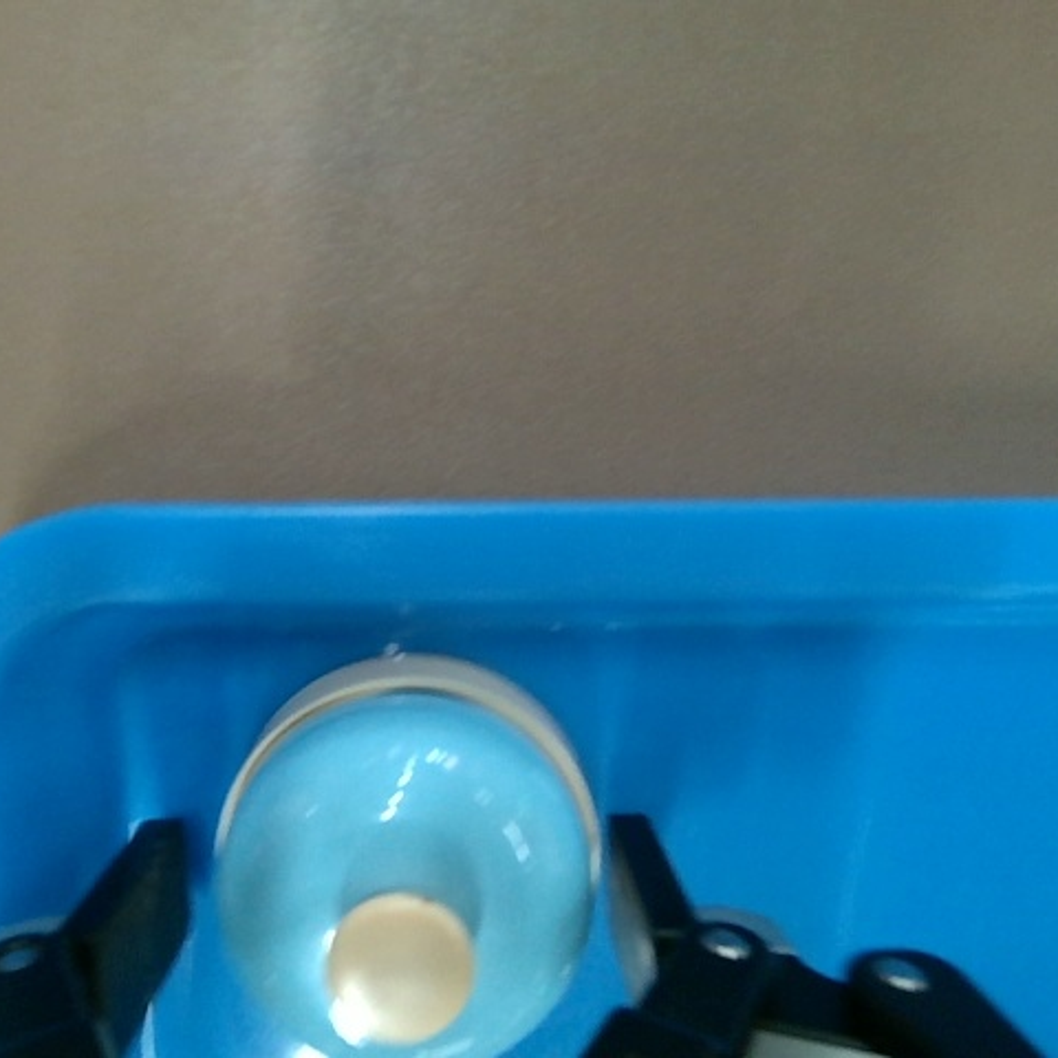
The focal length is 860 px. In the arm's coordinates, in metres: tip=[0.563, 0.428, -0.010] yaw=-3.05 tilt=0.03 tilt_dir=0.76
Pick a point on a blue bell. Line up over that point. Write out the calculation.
Blue bell: pixel (404, 869)
Going straight down, the gripper lands at: (396, 842)
Offset right in the image ≈ 0.005 m
Offset up in the image ≈ 0.019 m (measured parallel to the ground, though from here the point appears below the landing spot)
Image right, in the arm's axes = (cos(yaw), sin(yaw)) = (cos(-3.05), sin(-3.05)) = (-0.996, -0.091)
Image up, in the arm's axes = (-sin(yaw), cos(yaw)) = (0.091, -0.996)
Move = offset right · image right + offset up · image up = 0.005 · (-0.996, -0.091) + 0.019 · (0.091, -0.996) = (-0.003, -0.019) m
Goal = tip + move = (0.563, 0.428) + (-0.003, -0.019) = (0.560, 0.409) m
Distance to move = √((-0.003)² + (-0.019)²) = 0.019 m
Lined up before the move (within 0.02 m)? 0.019 < 0.02, so yes
